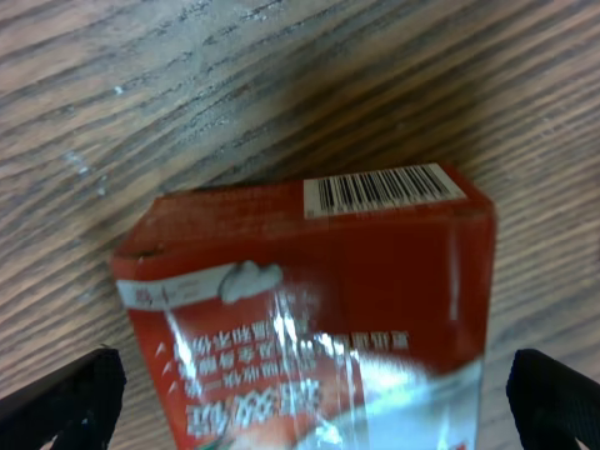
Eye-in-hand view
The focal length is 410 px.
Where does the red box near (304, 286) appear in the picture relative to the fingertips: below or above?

Above

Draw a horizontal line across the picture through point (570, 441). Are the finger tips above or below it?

Above

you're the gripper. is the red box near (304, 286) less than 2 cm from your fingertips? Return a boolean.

False

